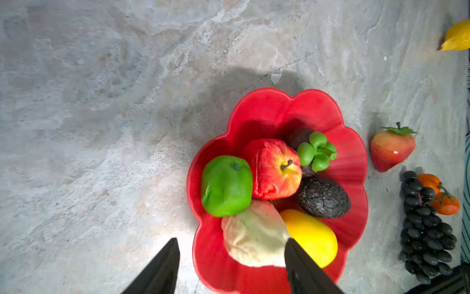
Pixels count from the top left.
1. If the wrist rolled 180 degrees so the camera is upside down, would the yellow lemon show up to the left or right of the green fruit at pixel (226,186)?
left
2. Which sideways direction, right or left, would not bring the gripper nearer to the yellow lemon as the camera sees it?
left
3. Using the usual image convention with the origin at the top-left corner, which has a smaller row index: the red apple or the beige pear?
the red apple
